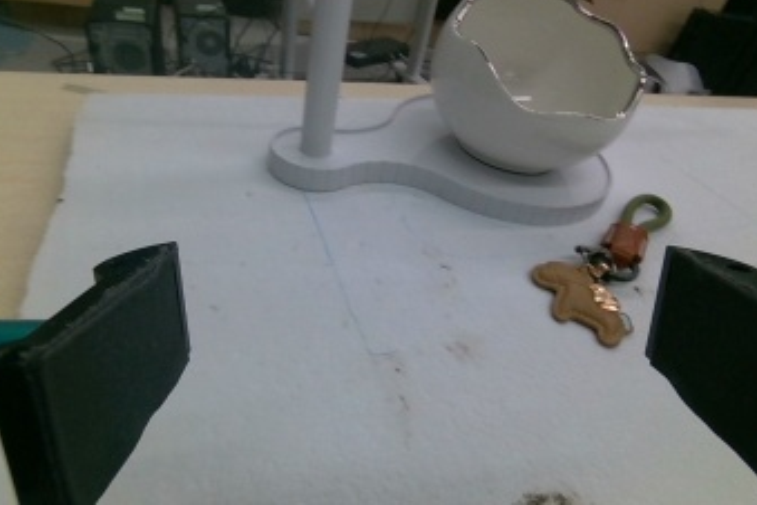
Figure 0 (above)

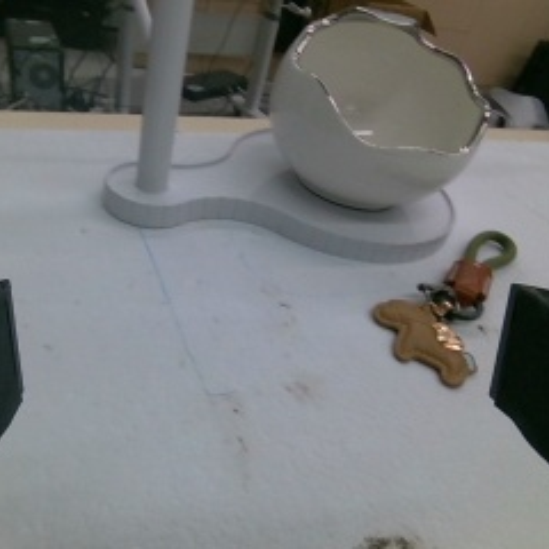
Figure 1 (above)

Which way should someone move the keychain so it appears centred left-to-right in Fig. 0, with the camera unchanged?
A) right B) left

B) left

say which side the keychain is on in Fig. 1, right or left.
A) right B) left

A) right

